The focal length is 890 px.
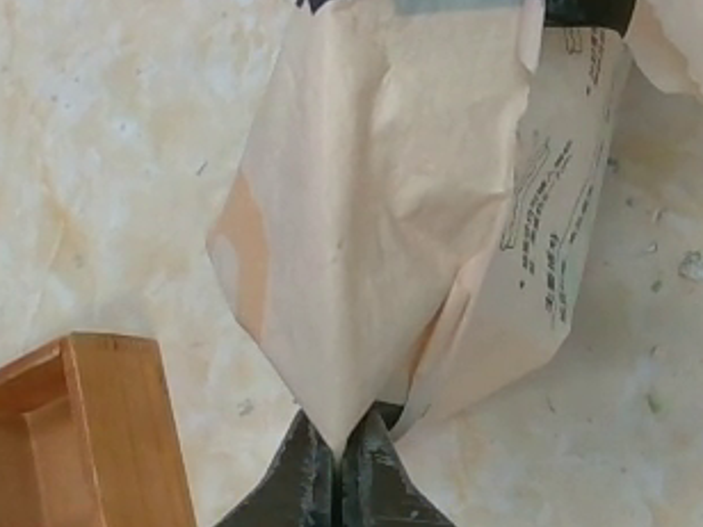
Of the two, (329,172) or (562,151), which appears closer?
(329,172)

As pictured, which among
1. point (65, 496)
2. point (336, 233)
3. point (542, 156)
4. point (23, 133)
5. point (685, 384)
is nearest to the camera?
point (336, 233)

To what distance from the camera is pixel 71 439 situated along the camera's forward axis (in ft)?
1.311

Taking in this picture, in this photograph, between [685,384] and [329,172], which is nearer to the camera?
[329,172]

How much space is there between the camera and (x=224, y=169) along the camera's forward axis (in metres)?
0.378

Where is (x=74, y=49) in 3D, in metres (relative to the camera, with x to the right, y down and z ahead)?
(-0.136, -0.105, 0.442)

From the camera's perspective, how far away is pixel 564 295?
174 millimetres

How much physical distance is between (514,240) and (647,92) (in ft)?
0.541

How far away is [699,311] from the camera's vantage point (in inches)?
10.57

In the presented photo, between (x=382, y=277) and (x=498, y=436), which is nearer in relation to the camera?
(x=382, y=277)

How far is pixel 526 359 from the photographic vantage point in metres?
0.166

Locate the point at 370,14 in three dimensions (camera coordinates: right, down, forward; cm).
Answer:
(0.3, -3.5, 13.0)

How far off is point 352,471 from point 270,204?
0.144ft

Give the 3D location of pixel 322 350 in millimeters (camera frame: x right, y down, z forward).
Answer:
(-4, 13, 128)

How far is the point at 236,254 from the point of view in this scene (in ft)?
0.482

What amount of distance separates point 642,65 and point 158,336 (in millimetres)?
255

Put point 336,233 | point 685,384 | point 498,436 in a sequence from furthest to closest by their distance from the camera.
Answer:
point 498,436, point 685,384, point 336,233

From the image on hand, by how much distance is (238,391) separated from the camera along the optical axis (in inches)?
14.07

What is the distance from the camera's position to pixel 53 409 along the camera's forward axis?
40.7 cm

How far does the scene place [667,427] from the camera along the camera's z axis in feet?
0.879

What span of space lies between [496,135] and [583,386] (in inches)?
6.56

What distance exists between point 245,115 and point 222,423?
0.128 metres

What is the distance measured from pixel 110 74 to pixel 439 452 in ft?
0.796
